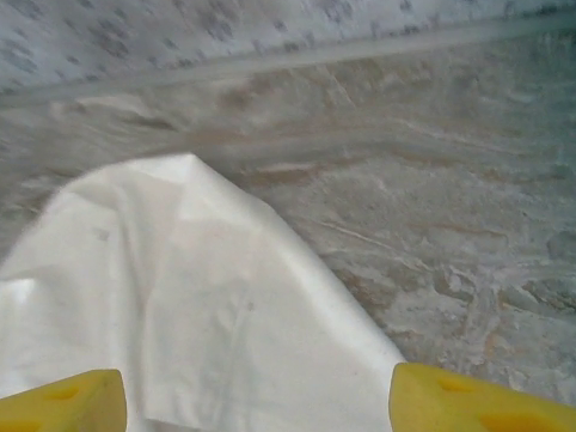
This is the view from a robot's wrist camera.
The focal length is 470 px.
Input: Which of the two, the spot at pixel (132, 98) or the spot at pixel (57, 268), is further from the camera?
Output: spot at pixel (132, 98)
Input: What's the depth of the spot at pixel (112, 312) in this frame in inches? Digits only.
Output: 13.4
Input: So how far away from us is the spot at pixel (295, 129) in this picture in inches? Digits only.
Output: 16.1
